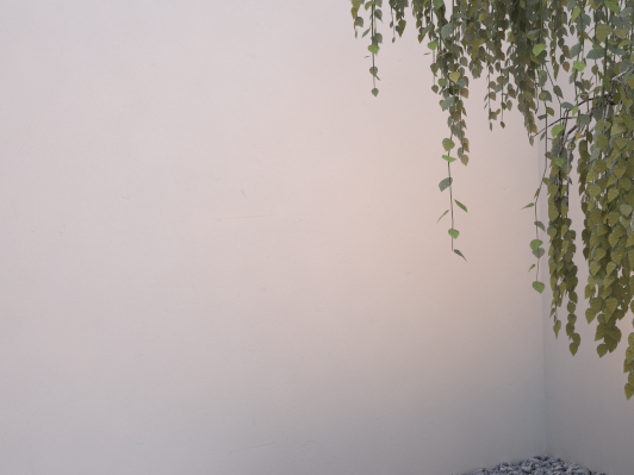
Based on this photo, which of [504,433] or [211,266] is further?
[504,433]

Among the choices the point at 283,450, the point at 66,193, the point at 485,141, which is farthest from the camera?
the point at 485,141

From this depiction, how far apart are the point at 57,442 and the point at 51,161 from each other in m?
0.96

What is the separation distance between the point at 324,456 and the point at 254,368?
0.47 m

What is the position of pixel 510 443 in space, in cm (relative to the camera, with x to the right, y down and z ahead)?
(86, 93, 442)

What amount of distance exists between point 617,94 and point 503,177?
8.53 feet

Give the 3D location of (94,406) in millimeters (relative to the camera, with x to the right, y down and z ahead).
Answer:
(-737, 595, 3810)

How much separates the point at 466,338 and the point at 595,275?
2.92 meters

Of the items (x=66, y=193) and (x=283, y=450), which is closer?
(x=66, y=193)

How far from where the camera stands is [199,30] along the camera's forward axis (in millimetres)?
3939

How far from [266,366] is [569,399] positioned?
51.9 inches

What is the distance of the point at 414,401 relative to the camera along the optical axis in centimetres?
425

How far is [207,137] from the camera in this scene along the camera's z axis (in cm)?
395

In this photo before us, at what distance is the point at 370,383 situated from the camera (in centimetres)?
417

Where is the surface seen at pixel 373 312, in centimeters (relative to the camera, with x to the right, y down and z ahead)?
(23, 31, 418)

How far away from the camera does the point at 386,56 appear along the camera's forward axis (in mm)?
4201

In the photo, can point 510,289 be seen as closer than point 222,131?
No

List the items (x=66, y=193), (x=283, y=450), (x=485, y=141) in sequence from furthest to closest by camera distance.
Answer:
(x=485, y=141) > (x=283, y=450) > (x=66, y=193)

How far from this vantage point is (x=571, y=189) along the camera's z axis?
4.23 m

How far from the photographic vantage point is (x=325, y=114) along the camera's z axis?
4.11 meters

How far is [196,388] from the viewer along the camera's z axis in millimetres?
3932

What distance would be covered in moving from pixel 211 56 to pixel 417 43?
840 mm

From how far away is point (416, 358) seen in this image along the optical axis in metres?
4.25
